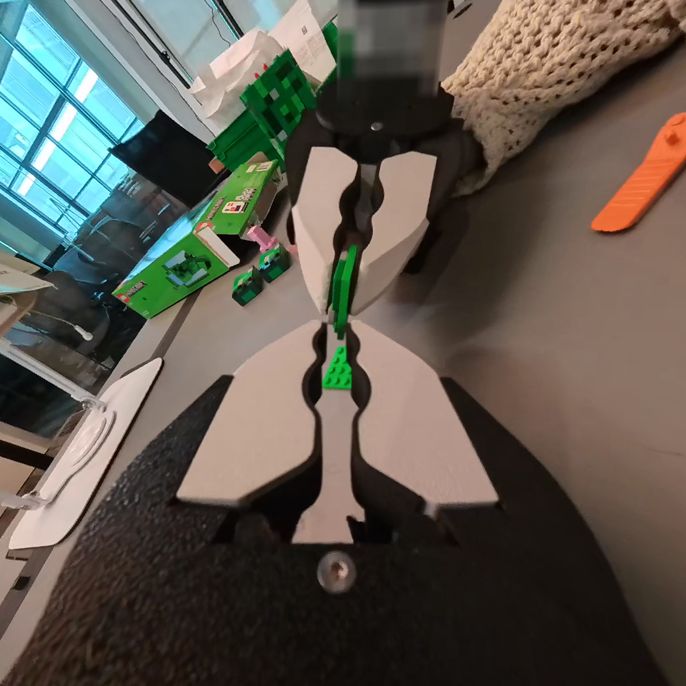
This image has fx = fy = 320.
depth of the spot at pixel 182,88
Answer: From the lens, the spot at pixel 182,88 is about 3671 millimeters away.
Which of the grey table at 532,378 and the green set box at 194,249 is at the front, depth-wise?
Answer: Looking at the grey table at 532,378 and the green set box at 194,249, the camera sits closer to the grey table.
depth of the assembly at 343,286
Answer: The distance between the lens and the assembly at 343,286 is 130 millimeters.
